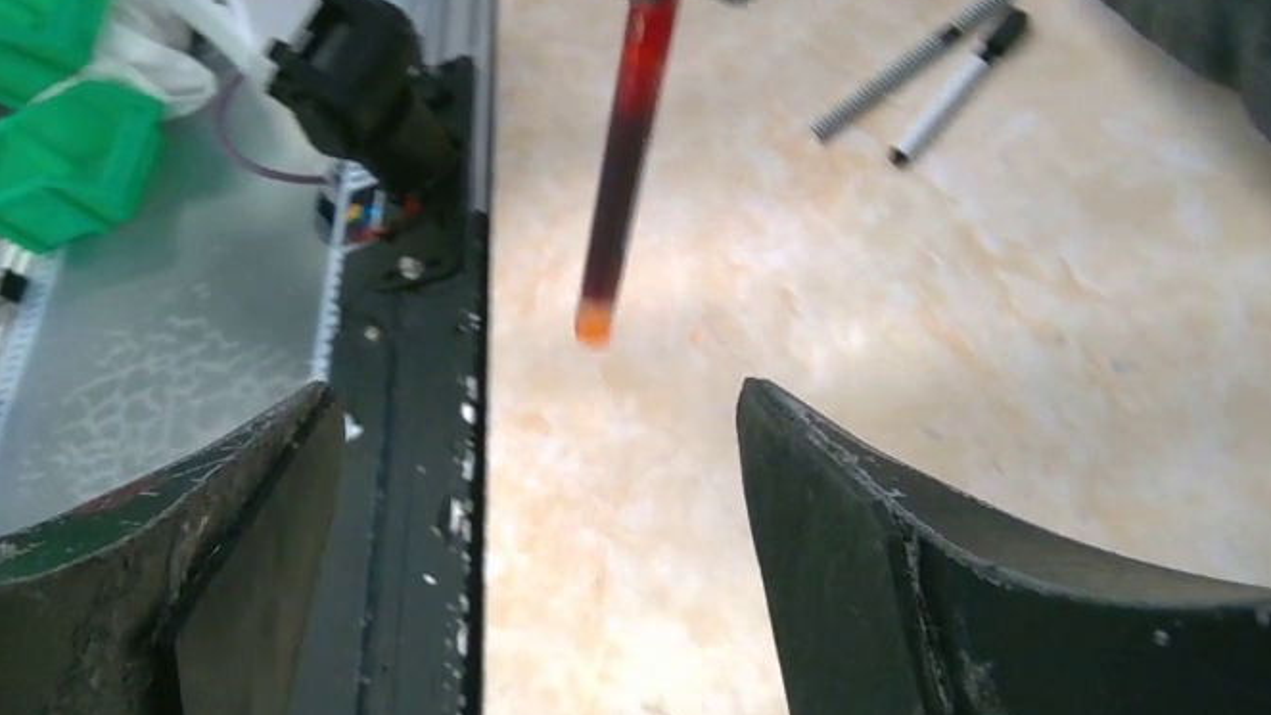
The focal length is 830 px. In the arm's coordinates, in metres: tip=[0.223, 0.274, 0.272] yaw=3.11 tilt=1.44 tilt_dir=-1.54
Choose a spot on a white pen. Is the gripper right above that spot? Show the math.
White pen: at (1013, 29)
Where the gripper would land: (799, 630)
Offset right in the image ≈ 0.155 m
Offset up in the image ≈ 0.280 m
Image right, in the arm's axes = (cos(yaw), sin(yaw)) = (cos(3.11), sin(3.11)) = (-1.000, 0.032)
Image up, in the arm's axes = (-sin(yaw), cos(yaw)) = (-0.032, -1.000)
Move = offset right × image right + offset up × image up = 0.155 × (-1.000, 0.032) + 0.280 × (-0.032, -1.000) = (-0.164, -0.275) m
Goal = tip + move = (0.223, 0.274) + (-0.164, -0.275) = (0.059, -0.001) m
Length of the move = √((-0.164)² + (-0.275)²) = 0.320 m
Lined up (within 0.02 m)? 0.320 ≥ 0.02, so no
